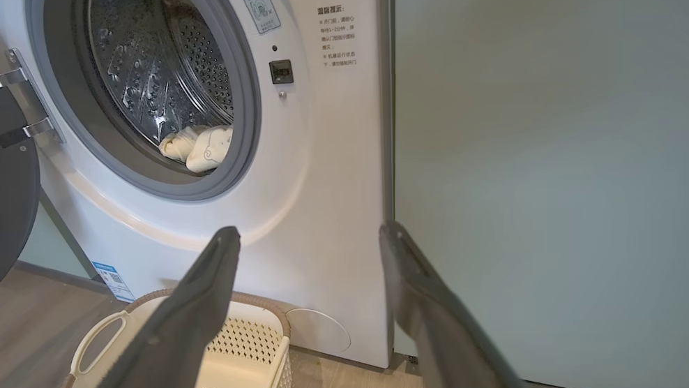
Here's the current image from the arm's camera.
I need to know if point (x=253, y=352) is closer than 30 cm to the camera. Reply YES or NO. NO
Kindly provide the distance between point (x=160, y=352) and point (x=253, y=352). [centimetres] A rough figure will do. roughly 58 cm
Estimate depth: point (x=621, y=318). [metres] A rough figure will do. roughly 0.37 m
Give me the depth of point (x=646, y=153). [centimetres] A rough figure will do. roughly 28 cm
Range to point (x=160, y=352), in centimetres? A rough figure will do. roughly 6 cm
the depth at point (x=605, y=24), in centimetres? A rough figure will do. roughly 24 cm
